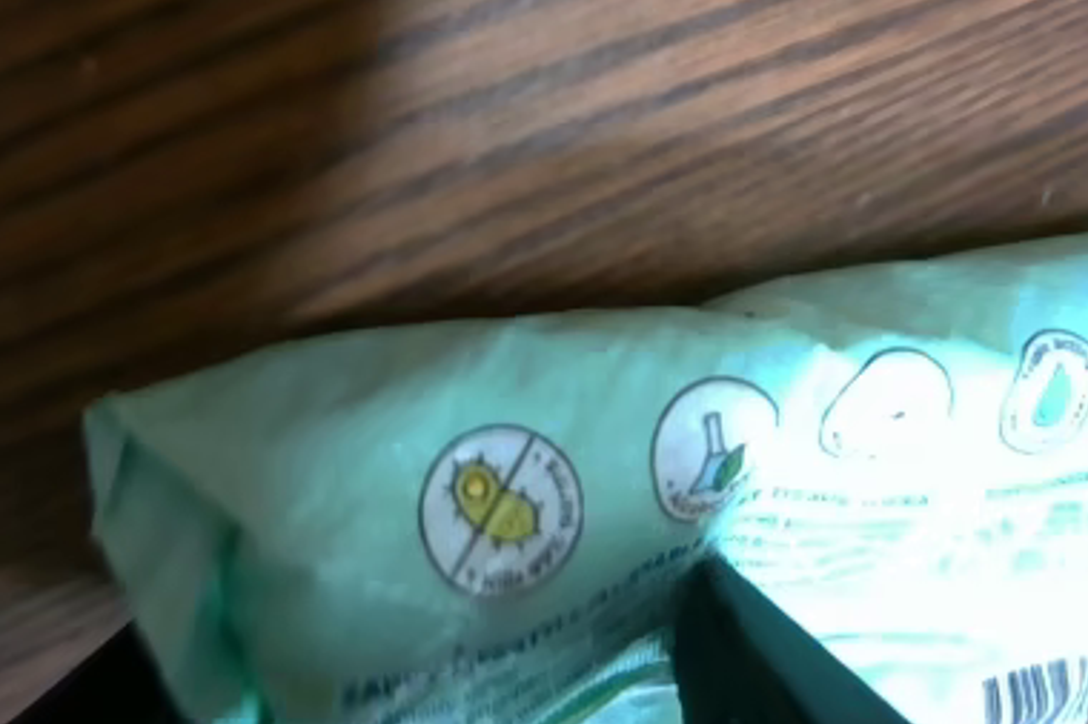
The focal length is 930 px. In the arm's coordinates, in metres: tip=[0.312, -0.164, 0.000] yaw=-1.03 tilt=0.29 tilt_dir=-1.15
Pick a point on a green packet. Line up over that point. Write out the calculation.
Green packet: pixel (416, 505)
Spot straight below the gripper: (462, 603)
Gap right in the image ≈ -0.006 m
Gap up in the image ≈ 0.022 m
Image right, in the arm's axes = (cos(yaw), sin(yaw)) = (cos(-1.03), sin(-1.03)) = (0.515, -0.857)
Image up, in the arm's axes = (-sin(yaw), cos(yaw)) = (0.857, 0.515)
Move = gap right × image right + gap up × image up = -0.006 × (0.515, -0.857) + 0.022 × (0.857, 0.515) = (0.016, 0.016) m
Goal = tip + move = (0.312, -0.164) + (0.016, 0.016) = (0.328, -0.148) m
Distance to move = √(0.016² + 0.016²) = 0.023 m
Lined up before the move (within 0.02 m)? 0.023 ≥ 0.02, so no
